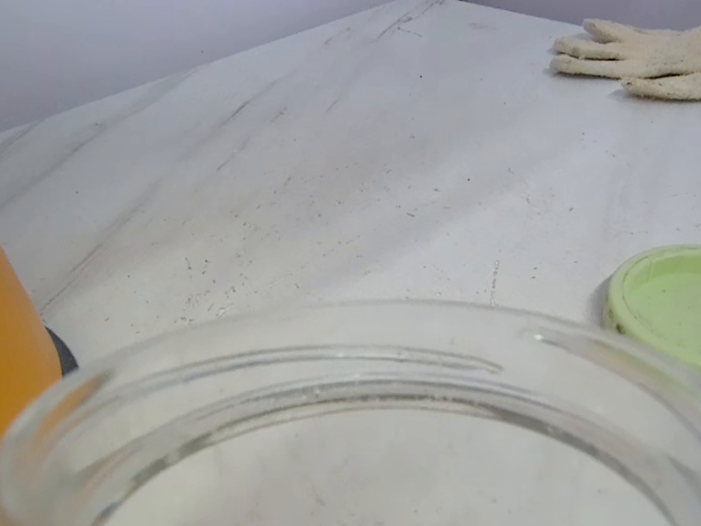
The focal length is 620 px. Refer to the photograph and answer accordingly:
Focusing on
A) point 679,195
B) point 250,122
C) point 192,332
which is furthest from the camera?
point 250,122

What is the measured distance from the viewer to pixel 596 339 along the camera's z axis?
9.58 inches

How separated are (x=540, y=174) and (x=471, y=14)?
0.332 m

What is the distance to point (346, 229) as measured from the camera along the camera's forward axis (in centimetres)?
34.1

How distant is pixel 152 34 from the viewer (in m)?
0.581

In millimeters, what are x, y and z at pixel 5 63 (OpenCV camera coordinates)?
(-260, -137, 516)

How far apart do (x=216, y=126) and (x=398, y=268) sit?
0.225 meters

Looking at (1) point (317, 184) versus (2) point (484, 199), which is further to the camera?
(1) point (317, 184)

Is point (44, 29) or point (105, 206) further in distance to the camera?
point (44, 29)

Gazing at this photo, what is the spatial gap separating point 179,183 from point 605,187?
257 millimetres

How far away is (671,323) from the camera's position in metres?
0.239

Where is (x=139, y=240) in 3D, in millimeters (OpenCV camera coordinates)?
(-115, -9, 355)

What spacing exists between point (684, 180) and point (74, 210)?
0.355 metres

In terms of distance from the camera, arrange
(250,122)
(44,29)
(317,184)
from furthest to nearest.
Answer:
(44,29) → (250,122) → (317,184)

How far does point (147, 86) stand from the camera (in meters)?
0.561

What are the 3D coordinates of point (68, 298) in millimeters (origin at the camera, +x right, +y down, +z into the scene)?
(-137, 19, 316)

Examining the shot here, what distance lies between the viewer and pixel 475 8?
65.9cm

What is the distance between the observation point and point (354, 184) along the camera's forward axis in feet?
1.254

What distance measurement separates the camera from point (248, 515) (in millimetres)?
201

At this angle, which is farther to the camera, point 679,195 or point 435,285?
point 679,195

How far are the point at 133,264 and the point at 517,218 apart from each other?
20.4 cm

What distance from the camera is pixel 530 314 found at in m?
0.262

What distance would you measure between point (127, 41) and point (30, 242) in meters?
0.261
